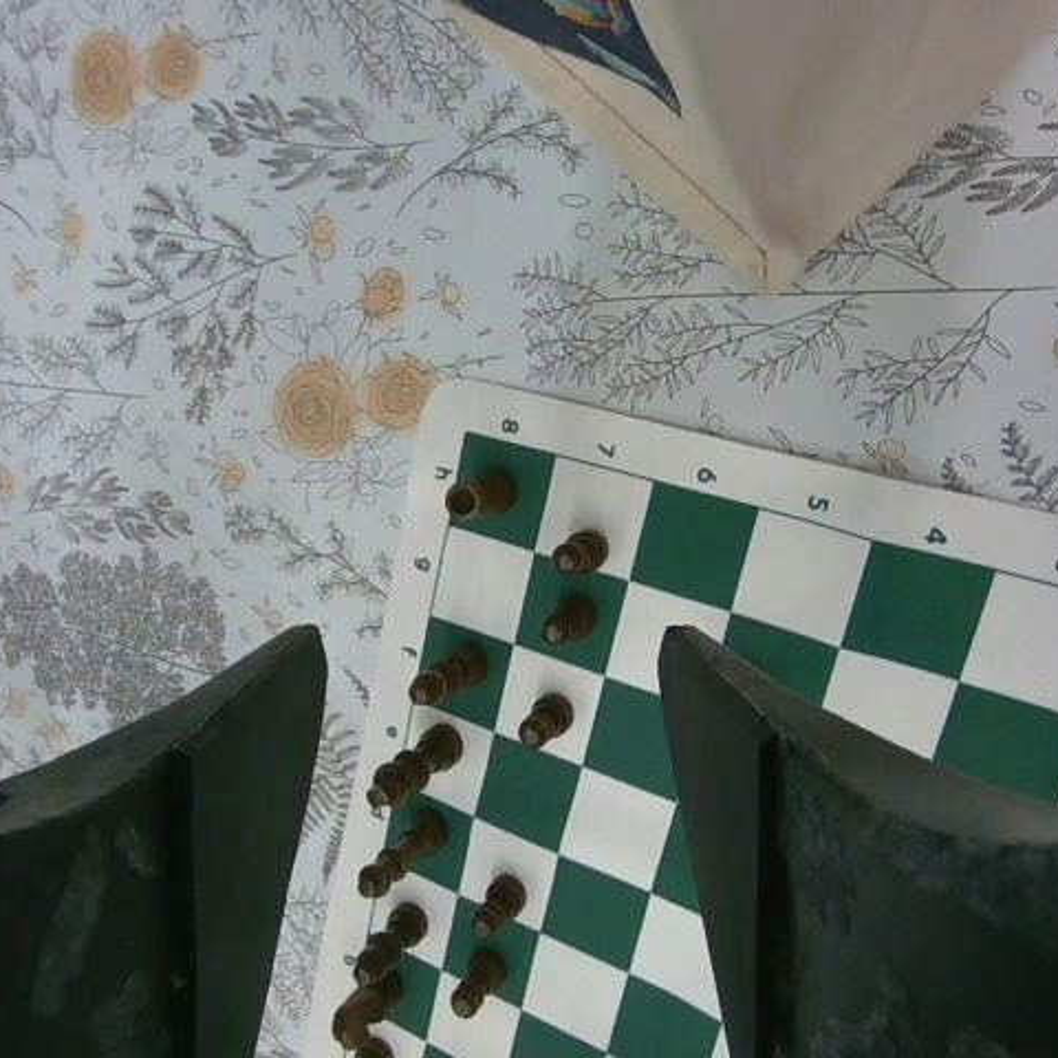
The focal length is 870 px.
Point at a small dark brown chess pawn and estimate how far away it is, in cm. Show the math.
Pixel: (503, 902)
Edges: (484, 937), (515, 881)
Size in pixels = √((515 - 484)² + (937 - 881)²) = 64 px
Real size ≈ 2.5 cm
Distance = focal length · real size / size in pixels = 870 · 2.5 / 64 = 34.0 cm
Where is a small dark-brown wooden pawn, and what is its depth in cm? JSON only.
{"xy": [554, 715], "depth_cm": 31.8}
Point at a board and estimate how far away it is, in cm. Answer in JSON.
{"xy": [979, 629], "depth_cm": 26.8}
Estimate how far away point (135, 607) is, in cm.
41.0
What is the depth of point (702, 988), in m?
0.318
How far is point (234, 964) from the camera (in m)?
0.102
